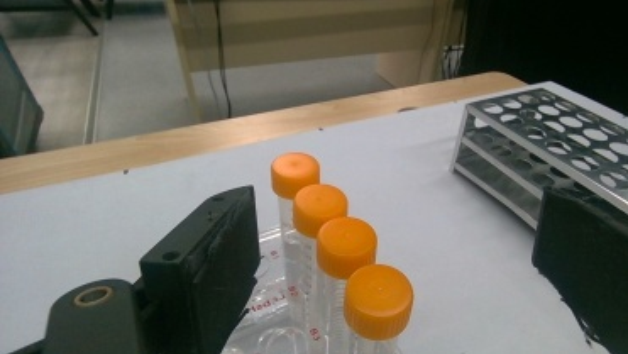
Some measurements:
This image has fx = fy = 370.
### Pushed sideways the short way to the frame's border, which border does the perforated metal rack at <547, 144> hit, left or right?
right

### Which half, top or bottom, does the perforated metal rack at <547, 144> occupy after the frame is given a three-quarter turn clockwise?
top

